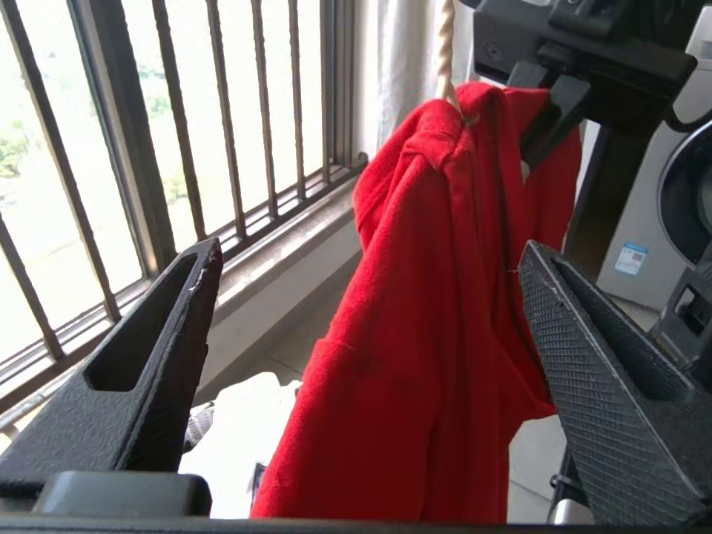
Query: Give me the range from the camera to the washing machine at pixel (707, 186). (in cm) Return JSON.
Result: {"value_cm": 129.5}
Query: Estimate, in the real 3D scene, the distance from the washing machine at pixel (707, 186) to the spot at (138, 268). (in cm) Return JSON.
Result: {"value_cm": 144.0}
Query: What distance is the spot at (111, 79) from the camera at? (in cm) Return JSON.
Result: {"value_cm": 81.4}
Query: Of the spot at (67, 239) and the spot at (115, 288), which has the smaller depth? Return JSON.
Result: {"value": "spot at (67, 239)"}
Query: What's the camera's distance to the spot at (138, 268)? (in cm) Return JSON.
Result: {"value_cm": 106.7}
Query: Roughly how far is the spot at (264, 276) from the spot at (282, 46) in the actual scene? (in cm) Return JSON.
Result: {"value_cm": 56.8}
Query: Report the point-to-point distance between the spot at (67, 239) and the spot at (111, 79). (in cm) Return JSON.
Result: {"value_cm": 30.3}
